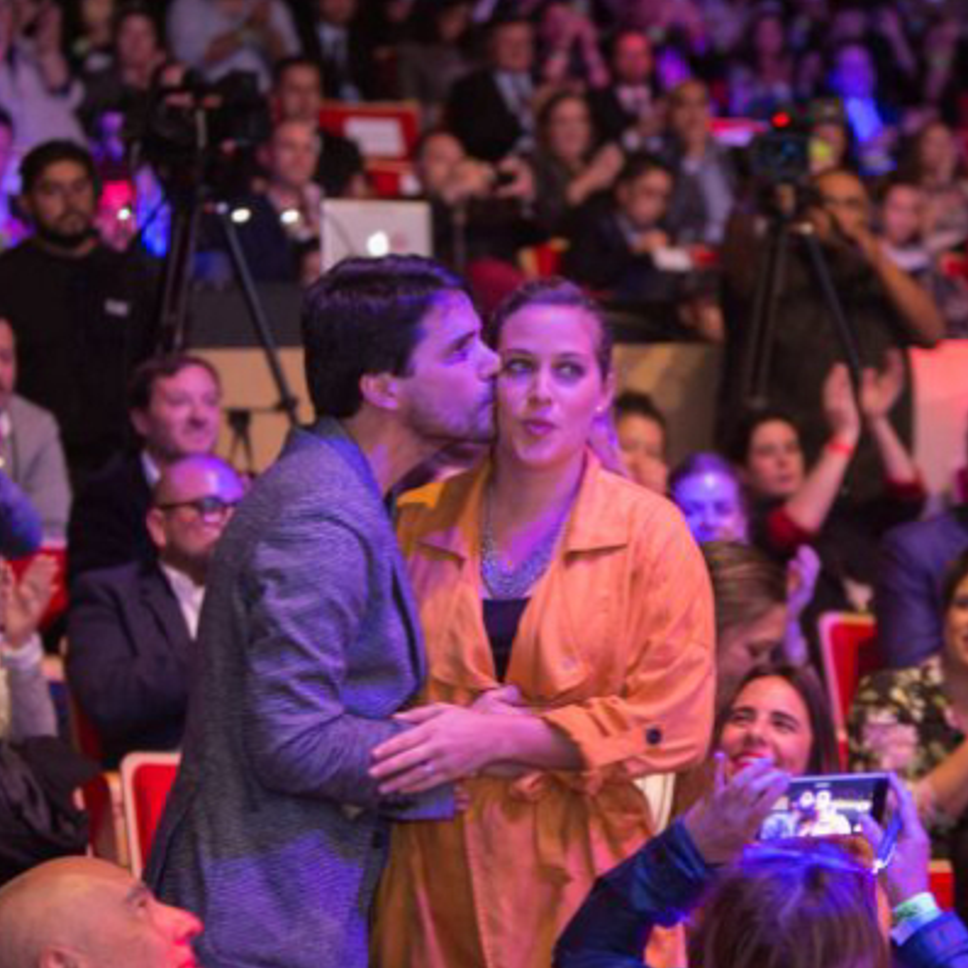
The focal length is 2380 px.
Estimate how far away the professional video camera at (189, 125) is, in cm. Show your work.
Edges: (126, 130), (269, 130)
Physical span ≈ 31.5 cm
Span in pixels = 269 - 126 = 143 px
Distance = focal length · physical span / span in pixels = 2380 · 31.5 / 143 = 524.3 cm
